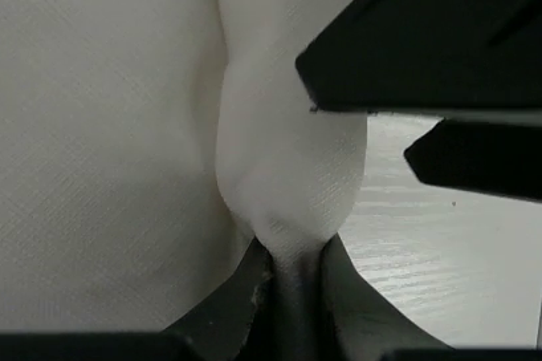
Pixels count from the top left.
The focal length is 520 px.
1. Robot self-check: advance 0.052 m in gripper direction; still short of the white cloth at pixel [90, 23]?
no
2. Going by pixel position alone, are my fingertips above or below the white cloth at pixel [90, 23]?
below
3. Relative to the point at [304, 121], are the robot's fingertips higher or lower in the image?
lower
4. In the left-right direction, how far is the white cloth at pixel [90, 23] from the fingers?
left 46 mm
